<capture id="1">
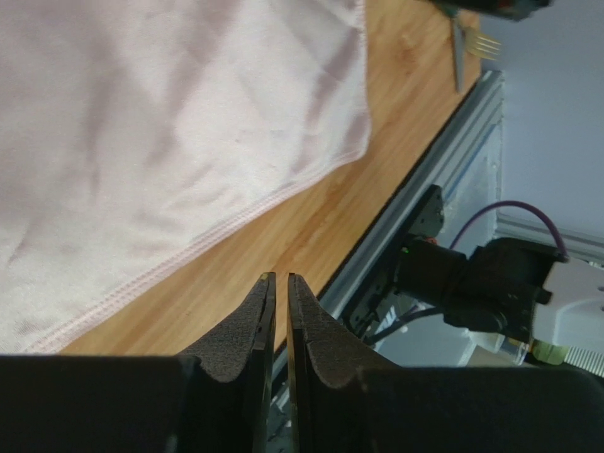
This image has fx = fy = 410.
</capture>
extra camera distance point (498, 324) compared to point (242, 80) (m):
0.125
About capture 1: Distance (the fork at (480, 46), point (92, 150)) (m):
0.441
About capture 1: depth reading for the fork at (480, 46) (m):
0.465
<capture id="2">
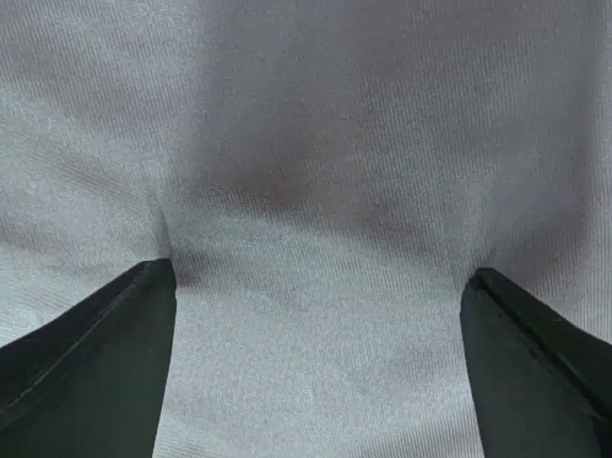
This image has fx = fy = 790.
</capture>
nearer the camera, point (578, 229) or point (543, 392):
point (543, 392)
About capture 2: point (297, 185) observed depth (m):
0.145
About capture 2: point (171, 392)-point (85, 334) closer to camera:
point (85, 334)
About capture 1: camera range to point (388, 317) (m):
0.472
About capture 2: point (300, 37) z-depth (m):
0.130
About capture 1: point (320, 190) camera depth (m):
0.326
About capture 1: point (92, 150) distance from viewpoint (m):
0.182
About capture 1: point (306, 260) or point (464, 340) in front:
point (306, 260)
